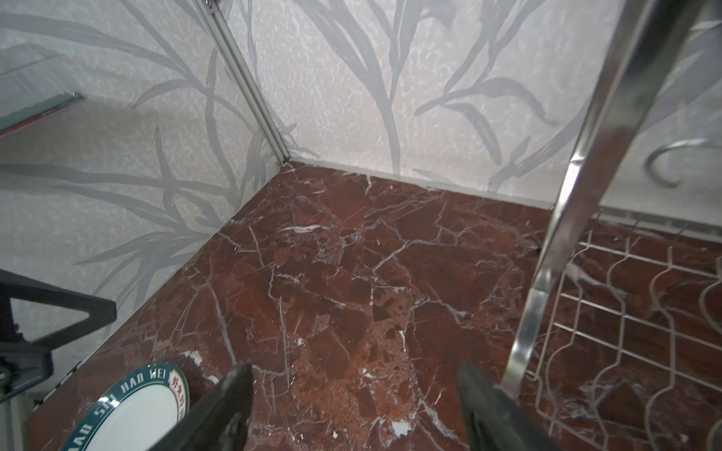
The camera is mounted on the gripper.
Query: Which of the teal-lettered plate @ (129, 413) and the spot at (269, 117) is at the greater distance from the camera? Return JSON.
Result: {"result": "spot at (269, 117)"}
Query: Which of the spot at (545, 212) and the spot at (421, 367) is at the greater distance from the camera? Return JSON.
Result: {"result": "spot at (545, 212)"}
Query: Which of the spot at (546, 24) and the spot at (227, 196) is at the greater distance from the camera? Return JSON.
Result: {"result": "spot at (227, 196)"}
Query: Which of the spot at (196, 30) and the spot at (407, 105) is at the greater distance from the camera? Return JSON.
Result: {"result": "spot at (196, 30)"}
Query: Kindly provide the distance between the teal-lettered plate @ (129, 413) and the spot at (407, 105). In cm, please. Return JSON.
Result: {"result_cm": 65.2}
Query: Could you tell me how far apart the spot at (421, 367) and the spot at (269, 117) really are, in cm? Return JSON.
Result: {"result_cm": 68.8}
